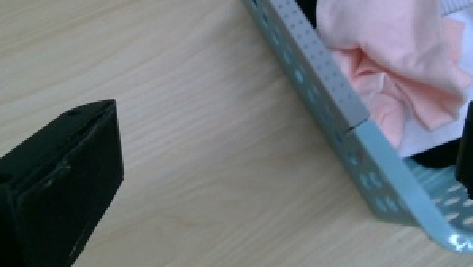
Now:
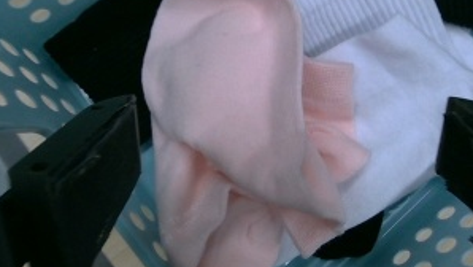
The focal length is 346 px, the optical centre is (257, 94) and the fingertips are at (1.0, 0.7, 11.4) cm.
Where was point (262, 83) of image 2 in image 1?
[407, 18]
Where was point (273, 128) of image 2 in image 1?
[416, 41]
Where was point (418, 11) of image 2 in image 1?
out of view
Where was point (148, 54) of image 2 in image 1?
out of view
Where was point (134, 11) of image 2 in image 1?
out of view
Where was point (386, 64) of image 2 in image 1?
out of view
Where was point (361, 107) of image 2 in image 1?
[464, 57]
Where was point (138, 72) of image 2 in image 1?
[313, 8]
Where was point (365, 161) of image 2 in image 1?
[472, 82]
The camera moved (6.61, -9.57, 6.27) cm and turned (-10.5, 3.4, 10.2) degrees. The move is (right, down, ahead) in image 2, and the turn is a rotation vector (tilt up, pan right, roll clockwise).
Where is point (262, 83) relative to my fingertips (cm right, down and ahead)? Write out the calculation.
Match in image 1: (407, 18)
Lens distortion: small
Without the rotation = (407, 18) rotated by (10.5, -3.4, -10.2) degrees = (370, -75)
Disparity in y = -75 - 83 = -158 px
Pixels from centre = -75 - 94 = -169 px
Depth = (focal length * move down - pixels from centre * move ahead) / disparity = (346 * (-9.57) - (-169) * 6.27) / (-158) = (-3311.22 - (-1059.63)) / (-158) = -2251.59 / (-158) = 14.3 cm
Right of the camera = (x - centre x) * depth / focal length = (262 - 257) * 14.3 / 346 = 0.2 cm
Down from the camera = (y - centre y) * depth / focal length = (83 - 94) * 14.3 / 346 = -0.5 cm
Offset = (right, down, depth) - fingertips = (0.2, -0.5, 14.3) - (1.0, 0.7, 11.4) = (-0.8, -1.2, 2.9) cm
Between the fingers? no
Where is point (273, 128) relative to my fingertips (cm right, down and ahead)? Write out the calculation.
Match in image 1: (416, 41)
Lens distortion: small
Without the rotation = (416, 41) rotated by (10.5, -3.4, -10.2) degrees = (382, -51)
Disparity in y = -51 - 128 = -179 px
Pixels from centre = -51 - 94 = -145 px
Depth = (focal length * move down - pixels from centre * move ahead) / disparity = (346 * (-9.57) - (-145) * 6.27) / (-179) = (-3311.22 - (-909.15)) / (-179) = -2402.07 / (-179) = 13.4 cm
Right of the camera = (x - centre x) * depth / focal length = (273 - 257) * 13.4 / 346 = 0.6 cm
Down from the camera = (y - centre y) * depth / focal length = (128 - 94) * 13.4 / 346 = 1.3 cm
Offset = (right, down, depth) - fingertips = (0.6, 1.3, 13.4) - (1.0, 0.7, 11.4) = (-0.4, 0.6, 2.0) cm
Between the fingers? no
